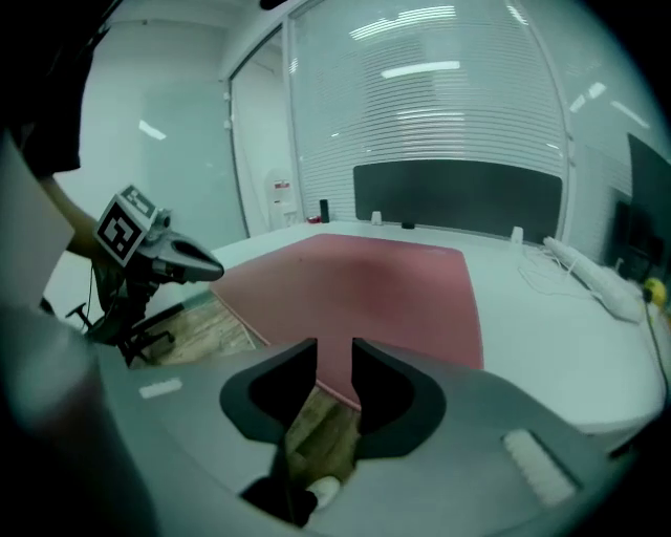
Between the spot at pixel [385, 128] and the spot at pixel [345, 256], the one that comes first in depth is the spot at pixel [345, 256].
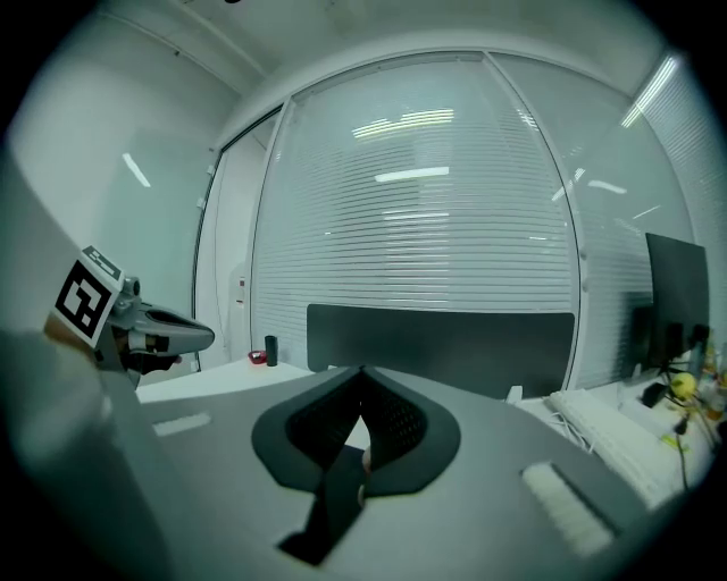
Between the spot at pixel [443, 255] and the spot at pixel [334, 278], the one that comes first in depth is the spot at pixel [443, 255].
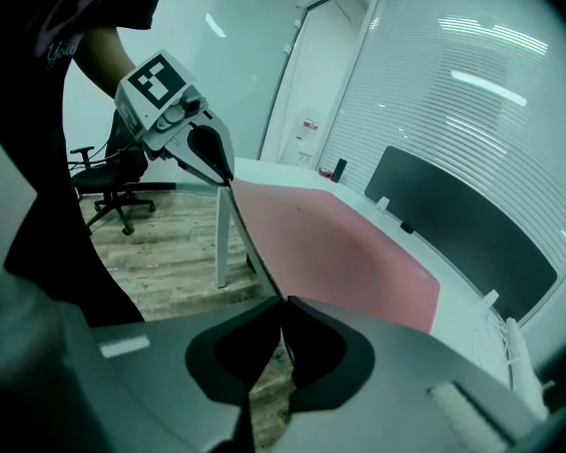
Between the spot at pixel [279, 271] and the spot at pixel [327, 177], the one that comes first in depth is the spot at pixel [279, 271].
